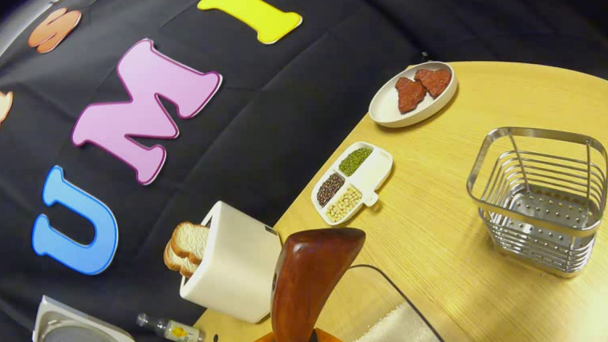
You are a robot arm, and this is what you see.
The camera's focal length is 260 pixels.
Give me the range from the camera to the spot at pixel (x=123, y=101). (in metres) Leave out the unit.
0.527
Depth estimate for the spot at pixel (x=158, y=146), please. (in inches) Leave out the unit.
22.9
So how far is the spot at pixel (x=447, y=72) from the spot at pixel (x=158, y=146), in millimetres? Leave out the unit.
665
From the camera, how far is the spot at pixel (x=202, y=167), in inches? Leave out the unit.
24.6
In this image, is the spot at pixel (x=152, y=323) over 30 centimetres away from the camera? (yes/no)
Yes.
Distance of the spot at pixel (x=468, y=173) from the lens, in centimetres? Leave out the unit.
26.5
